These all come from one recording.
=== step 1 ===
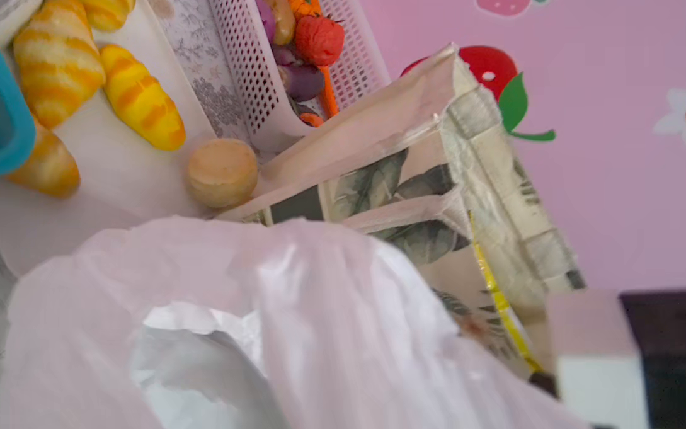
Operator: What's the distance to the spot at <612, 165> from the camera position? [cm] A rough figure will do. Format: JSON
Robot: {"answer_cm": 59}
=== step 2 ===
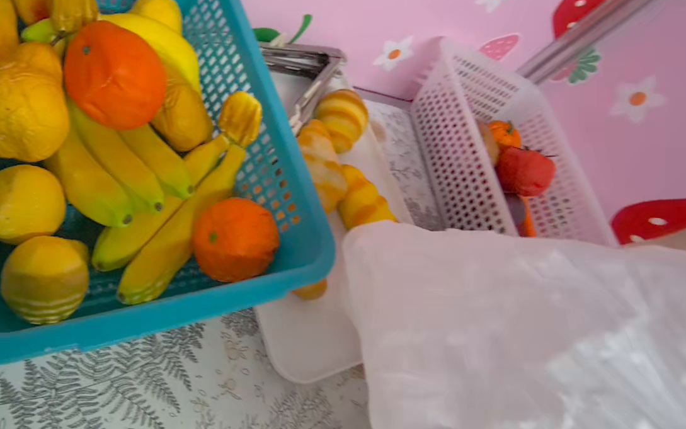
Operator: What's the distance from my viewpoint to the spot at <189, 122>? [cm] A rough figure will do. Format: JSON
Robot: {"answer_cm": 35}
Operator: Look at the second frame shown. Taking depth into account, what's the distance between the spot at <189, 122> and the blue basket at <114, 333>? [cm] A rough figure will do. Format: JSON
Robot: {"answer_cm": 20}
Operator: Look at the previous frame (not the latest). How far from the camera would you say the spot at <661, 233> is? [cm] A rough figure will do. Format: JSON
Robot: {"answer_cm": 58}
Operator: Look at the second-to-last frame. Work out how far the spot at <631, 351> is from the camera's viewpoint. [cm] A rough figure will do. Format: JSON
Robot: {"answer_cm": 14}
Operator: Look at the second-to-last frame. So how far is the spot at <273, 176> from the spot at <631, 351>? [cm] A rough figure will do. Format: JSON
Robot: {"answer_cm": 37}
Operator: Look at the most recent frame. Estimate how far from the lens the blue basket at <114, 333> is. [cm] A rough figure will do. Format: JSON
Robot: {"answer_cm": 20}
